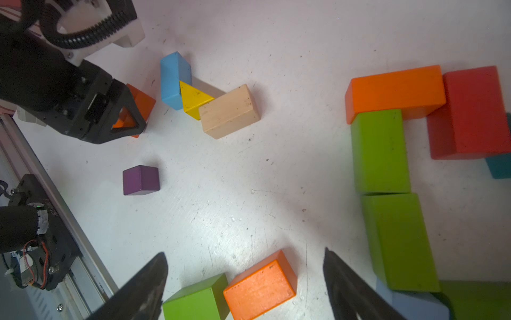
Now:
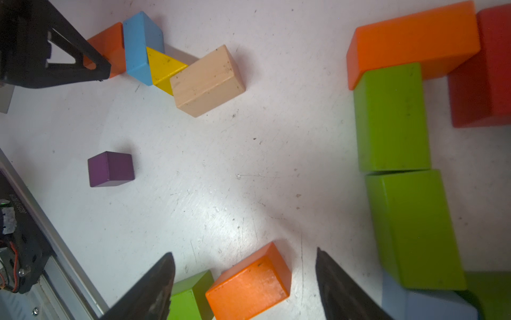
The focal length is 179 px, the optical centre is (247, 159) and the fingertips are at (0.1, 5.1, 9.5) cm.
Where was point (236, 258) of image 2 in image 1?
[249, 263]
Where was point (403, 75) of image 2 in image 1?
[387, 118]
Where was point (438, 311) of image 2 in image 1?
[418, 309]
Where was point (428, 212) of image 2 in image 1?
[409, 228]
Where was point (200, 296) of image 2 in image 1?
[218, 294]
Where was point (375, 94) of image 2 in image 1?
[367, 131]
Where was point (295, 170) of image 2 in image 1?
[301, 188]
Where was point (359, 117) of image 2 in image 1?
[355, 147]
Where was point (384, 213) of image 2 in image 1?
[375, 228]
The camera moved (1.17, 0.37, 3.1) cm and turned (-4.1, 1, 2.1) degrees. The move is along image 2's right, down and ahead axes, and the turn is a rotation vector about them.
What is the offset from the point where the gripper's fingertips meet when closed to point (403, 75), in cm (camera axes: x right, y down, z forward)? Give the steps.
Match in image 1: (387, 118)
Lens distortion: small, but non-square pixels can throw off triangulation
Estimated depth ≈ 11.2 cm
Right of the camera ≈ 9.8 cm
Down from the camera ≈ -4.9 cm
From the fingertips = (right, down, depth) - fingertips = (9.8, -4.9, 11.2) - (0.1, 5.1, 9.5) = (9.7, -10.0, 1.7) cm
If I closed now, would that point be between the fingertips? no
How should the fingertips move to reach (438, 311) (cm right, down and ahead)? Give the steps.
Match in image 1: (418, 309)
Lens distortion: small
Corrected for the turn = (418, 309) rotated by (4.1, -1, -2.1) degrees = (408, 281)
Disparity in x = 408 - 438 = -30 px
Pixels from centre = 408 - 247 = 161 px
Depth = (focal length * move right - pixels from centre * move ahead) / disparity = (179 * 1.17 - 161 * 3.1) / (-30) = (209.43 - 499.1) / (-30) = -289.67 / (-30) = 9.7 cm
Right of the camera ≈ 10.3 cm
Down from the camera ≈ 7.6 cm
From the fingertips = (right, down, depth) - fingertips = (10.3, 7.6, 9.7) - (0.1, 5.1, 9.5) = (10.2, 2.5, 0.2) cm
If I closed now, would that point be between the fingertips? no
